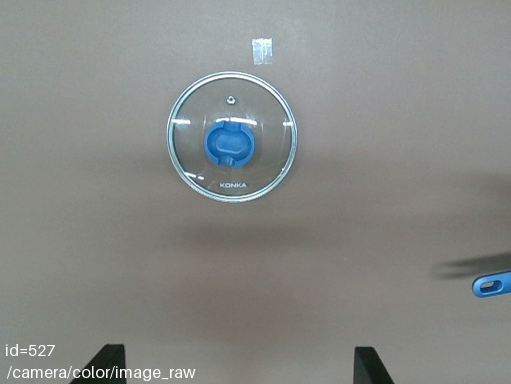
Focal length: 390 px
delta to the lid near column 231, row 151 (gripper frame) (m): left 0.03, then up 0.10, then forward 0.33
